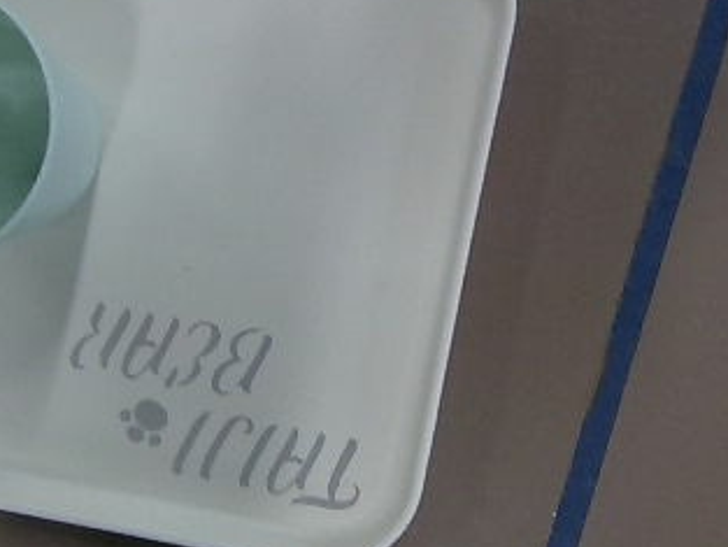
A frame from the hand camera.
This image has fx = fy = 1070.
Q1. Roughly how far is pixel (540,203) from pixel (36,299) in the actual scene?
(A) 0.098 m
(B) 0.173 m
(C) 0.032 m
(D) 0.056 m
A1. B

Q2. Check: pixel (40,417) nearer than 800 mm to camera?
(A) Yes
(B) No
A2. A

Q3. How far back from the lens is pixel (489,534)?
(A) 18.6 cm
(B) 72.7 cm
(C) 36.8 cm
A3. C

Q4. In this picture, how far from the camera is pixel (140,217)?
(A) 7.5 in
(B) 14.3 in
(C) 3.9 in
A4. B

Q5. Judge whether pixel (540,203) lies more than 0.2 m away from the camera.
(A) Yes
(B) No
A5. A

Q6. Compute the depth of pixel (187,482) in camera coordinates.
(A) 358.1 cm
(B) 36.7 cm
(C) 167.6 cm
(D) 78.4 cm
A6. B

